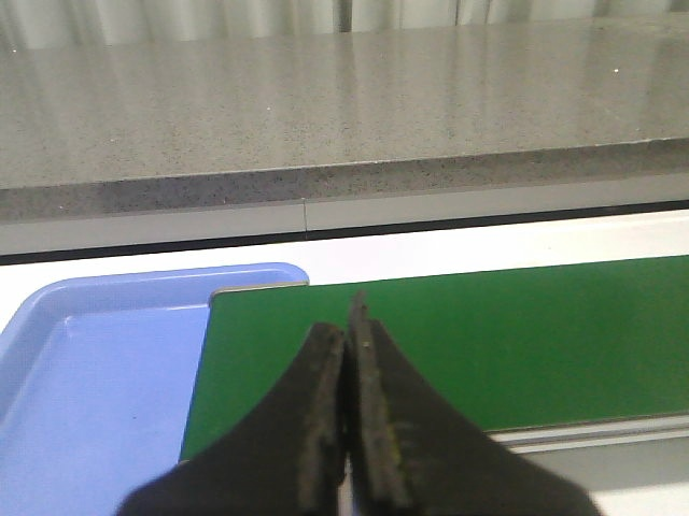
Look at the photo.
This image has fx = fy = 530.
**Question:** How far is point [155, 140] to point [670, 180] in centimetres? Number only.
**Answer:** 58.7

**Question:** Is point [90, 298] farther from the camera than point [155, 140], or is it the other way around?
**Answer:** point [155, 140]

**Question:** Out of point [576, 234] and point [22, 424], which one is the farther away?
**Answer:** point [576, 234]

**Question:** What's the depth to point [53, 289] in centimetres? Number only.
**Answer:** 49.2

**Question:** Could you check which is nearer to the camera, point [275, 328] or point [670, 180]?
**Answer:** point [275, 328]

